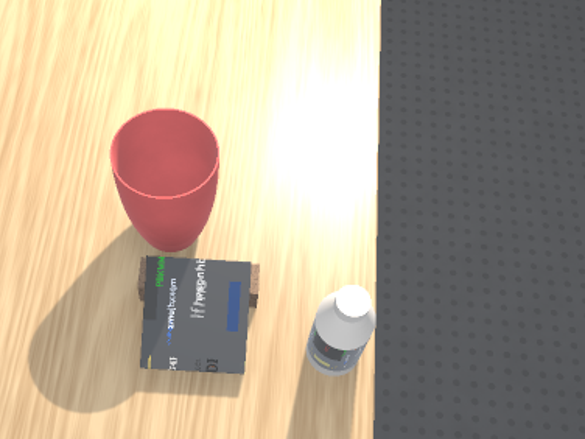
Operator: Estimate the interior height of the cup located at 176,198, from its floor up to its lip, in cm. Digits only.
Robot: 13
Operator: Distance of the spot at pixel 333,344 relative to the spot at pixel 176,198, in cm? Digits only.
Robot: 19
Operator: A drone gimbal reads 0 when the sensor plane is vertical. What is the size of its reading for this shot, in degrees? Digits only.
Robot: 59
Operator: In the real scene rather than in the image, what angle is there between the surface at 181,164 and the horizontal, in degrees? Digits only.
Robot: 81
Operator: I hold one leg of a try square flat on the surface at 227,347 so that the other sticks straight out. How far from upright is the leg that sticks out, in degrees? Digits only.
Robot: 26
